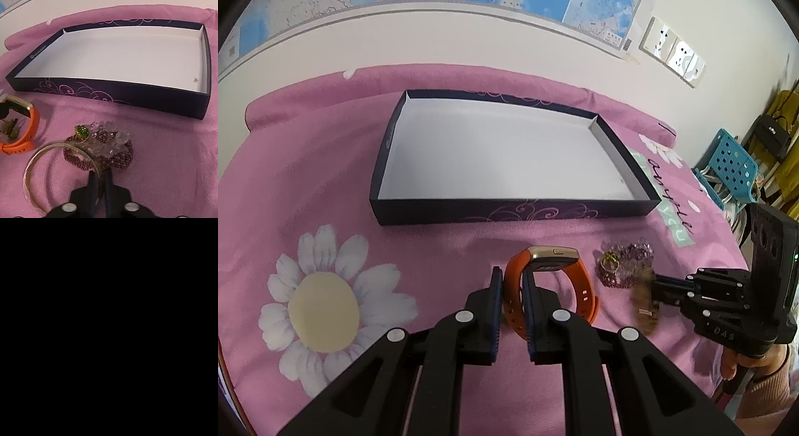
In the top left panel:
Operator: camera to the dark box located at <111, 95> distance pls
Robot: 17.1 centimetres
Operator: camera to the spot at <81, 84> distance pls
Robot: 17.9 centimetres
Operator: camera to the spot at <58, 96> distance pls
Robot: 21.4 centimetres
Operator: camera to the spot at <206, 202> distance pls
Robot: 8.9 centimetres
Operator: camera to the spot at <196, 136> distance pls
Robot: 12.9 centimetres
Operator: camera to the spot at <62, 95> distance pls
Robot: 21.4 centimetres
